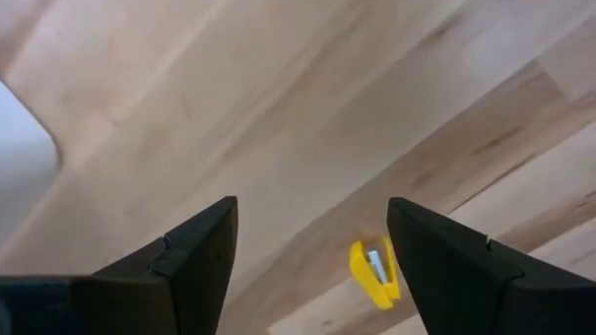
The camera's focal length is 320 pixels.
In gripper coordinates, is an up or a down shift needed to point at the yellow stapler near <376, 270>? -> Down.
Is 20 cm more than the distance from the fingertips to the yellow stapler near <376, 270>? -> Yep.
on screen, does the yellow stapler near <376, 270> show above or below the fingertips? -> Below.
